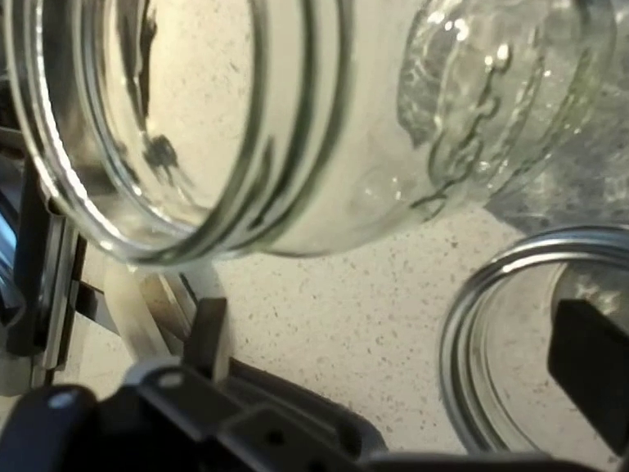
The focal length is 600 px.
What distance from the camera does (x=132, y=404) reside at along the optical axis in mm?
110

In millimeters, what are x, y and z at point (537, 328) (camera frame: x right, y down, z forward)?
(90, 38, 248)

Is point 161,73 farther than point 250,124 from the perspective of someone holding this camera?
Yes

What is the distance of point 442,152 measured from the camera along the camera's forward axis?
0.447 feet

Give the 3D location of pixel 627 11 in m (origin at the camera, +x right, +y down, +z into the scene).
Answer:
(0.103, -0.074, 0.209)

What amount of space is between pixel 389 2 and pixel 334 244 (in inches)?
2.20

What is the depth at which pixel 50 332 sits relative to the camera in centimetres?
49.3

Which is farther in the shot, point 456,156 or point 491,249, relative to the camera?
point 491,249

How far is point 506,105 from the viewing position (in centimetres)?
14.8

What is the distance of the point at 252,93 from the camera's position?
93mm

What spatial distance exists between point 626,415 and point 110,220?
120 millimetres

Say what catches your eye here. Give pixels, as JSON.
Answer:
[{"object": "small glass jar", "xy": [460, 333]}]

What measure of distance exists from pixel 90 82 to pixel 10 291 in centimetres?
38.5

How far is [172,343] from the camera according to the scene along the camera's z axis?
0.39 m

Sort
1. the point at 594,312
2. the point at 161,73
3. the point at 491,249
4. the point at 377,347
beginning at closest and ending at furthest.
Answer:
the point at 594,312 → the point at 491,249 → the point at 377,347 → the point at 161,73

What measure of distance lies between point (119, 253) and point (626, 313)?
0.610 ft

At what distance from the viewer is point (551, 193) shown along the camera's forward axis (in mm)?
236

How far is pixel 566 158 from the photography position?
0.23m
